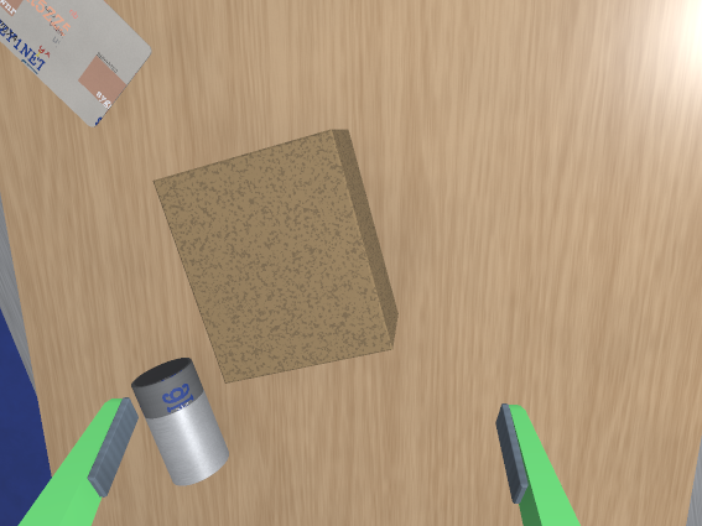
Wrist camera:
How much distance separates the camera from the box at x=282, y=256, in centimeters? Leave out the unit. 22.0
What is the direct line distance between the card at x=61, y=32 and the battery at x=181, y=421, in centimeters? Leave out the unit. 20.8
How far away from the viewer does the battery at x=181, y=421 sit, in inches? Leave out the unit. 10.6
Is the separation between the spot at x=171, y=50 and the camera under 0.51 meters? yes
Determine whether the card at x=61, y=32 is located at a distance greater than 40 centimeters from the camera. no
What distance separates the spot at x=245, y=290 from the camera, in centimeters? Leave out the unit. 22.6
